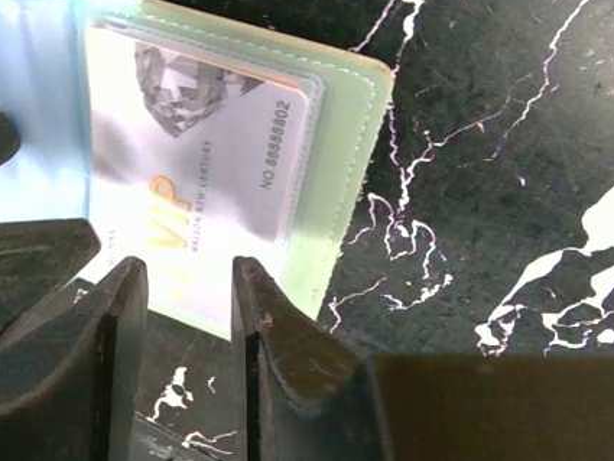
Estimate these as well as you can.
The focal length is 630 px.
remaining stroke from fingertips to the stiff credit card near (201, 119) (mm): 31
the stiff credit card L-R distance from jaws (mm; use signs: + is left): -4
